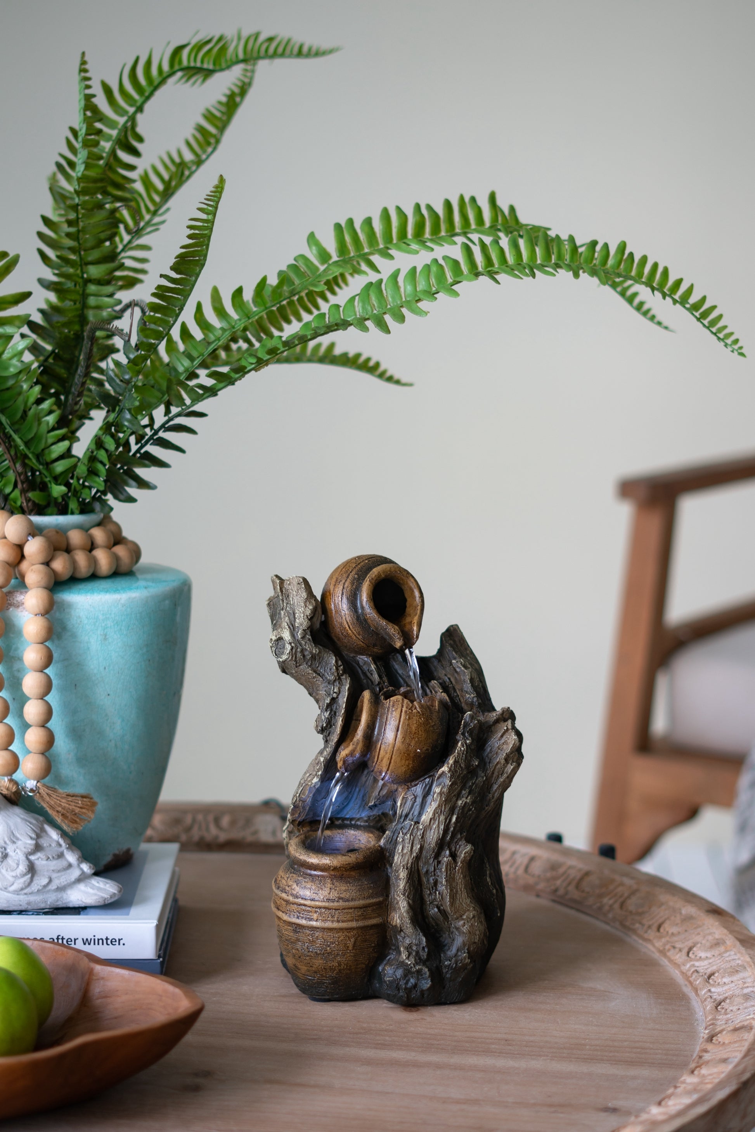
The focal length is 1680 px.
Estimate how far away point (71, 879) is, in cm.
105.6
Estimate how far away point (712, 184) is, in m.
2.668
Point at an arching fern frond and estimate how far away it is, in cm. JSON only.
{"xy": [77, 248], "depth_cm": 108.6}
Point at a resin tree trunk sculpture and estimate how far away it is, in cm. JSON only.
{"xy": [404, 807], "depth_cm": 102.1}
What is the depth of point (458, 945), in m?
1.025
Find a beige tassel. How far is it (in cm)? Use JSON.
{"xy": [64, 805], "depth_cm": 104.9}
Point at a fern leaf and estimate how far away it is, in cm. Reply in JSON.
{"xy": [178, 283], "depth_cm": 107.0}
